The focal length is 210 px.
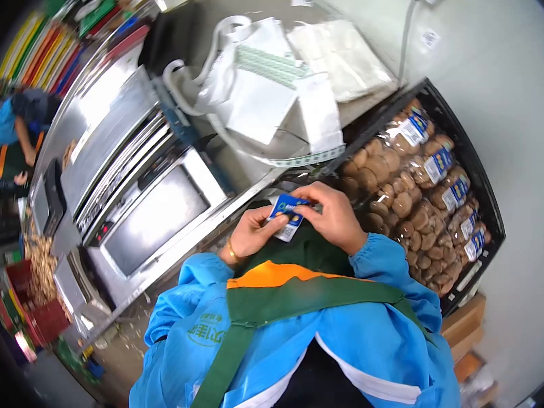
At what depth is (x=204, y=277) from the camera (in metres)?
0.327

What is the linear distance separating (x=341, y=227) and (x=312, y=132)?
272mm

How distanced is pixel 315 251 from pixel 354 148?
22.1 centimetres

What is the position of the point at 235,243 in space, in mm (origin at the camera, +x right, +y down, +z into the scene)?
(-64, 68, 357)

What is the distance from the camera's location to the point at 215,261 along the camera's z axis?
1.125 feet

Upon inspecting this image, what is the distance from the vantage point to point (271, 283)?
0.227 metres

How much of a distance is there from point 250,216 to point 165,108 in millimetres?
334

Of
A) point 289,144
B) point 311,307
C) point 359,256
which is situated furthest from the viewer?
point 289,144

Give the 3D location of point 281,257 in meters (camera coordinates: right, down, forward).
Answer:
(0.017, 0.096, 0.367)

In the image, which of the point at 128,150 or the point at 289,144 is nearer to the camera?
the point at 128,150

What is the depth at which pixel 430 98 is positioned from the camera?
0.360 meters

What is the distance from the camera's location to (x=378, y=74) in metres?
0.439

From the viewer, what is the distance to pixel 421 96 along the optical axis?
382 mm

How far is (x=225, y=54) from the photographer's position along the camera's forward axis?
1.626 ft

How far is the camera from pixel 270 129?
1.645ft

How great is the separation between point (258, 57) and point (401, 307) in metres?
0.683

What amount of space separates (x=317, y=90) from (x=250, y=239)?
15.37 inches

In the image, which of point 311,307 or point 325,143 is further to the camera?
point 325,143

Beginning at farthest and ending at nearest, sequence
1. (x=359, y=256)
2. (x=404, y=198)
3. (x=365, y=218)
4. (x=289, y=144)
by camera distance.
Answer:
(x=289, y=144) > (x=365, y=218) > (x=404, y=198) > (x=359, y=256)

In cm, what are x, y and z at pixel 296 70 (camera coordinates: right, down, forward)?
(6.2, -38.1, 50.6)

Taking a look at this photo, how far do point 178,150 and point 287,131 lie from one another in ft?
0.943

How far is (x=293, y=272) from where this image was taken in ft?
0.789

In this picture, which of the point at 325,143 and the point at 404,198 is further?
the point at 325,143
